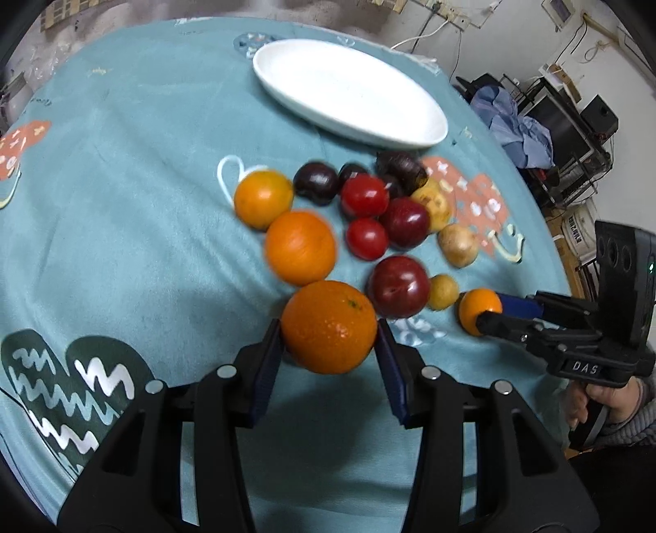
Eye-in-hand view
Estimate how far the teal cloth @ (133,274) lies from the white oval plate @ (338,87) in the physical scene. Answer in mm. 303 millimetres
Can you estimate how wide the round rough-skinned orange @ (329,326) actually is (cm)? 4.1 centimetres
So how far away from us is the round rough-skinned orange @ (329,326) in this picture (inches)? 3.8 inches
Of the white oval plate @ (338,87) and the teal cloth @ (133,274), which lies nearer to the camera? the teal cloth
